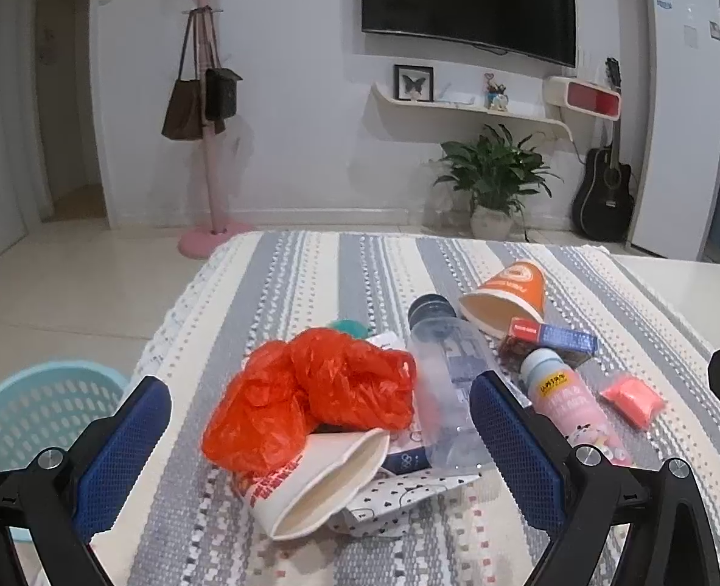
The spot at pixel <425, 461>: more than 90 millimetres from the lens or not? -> Yes.
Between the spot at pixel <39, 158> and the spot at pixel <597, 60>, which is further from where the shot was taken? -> The spot at pixel <39, 158>.
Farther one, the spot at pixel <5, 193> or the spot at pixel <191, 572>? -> The spot at pixel <5, 193>.
